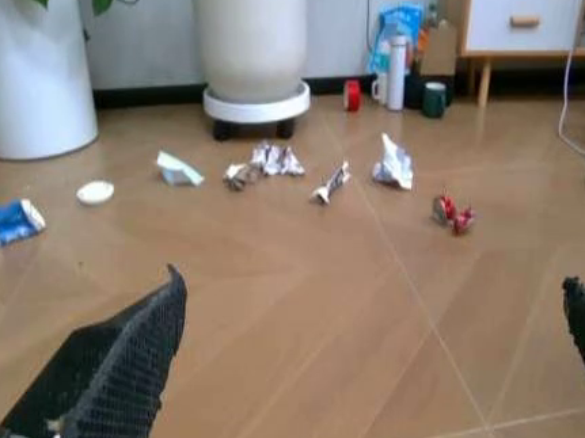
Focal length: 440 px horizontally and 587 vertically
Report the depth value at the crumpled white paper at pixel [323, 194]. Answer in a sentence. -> Its depth is about 1.174 metres.
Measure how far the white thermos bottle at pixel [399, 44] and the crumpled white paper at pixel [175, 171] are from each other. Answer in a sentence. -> That's roughly 0.992 metres.
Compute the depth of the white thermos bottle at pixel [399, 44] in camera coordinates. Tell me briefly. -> 1.746 metres.
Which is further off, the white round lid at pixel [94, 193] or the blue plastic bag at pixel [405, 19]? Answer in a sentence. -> The blue plastic bag is the farther one.
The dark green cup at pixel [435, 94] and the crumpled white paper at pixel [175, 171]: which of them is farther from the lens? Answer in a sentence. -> I'd go with the dark green cup.
